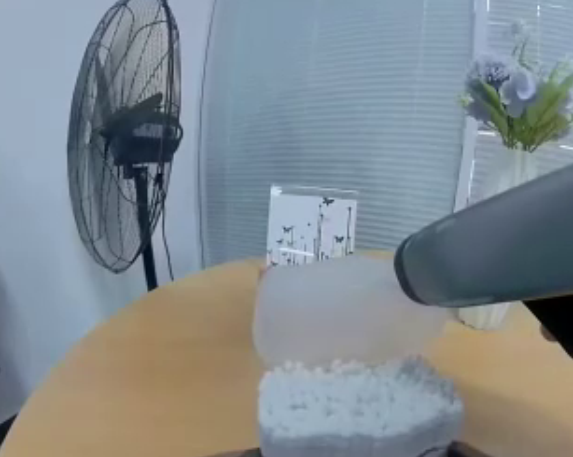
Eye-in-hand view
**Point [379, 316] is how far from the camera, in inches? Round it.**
4 in

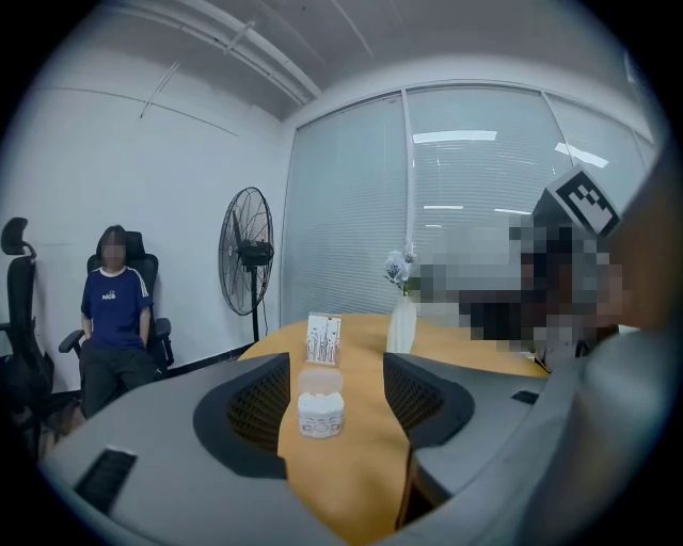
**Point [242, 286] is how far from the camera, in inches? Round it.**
39 in

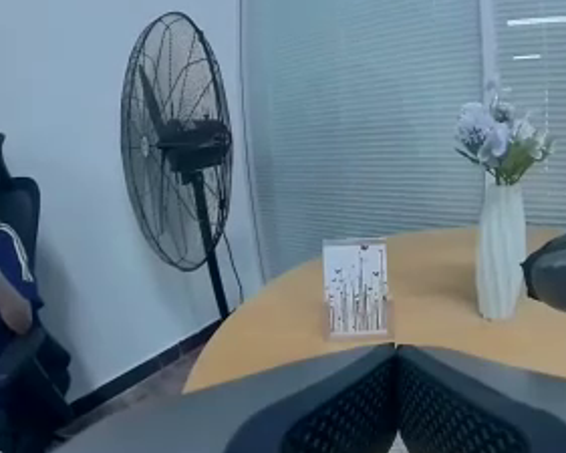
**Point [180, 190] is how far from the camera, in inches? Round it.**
43 in

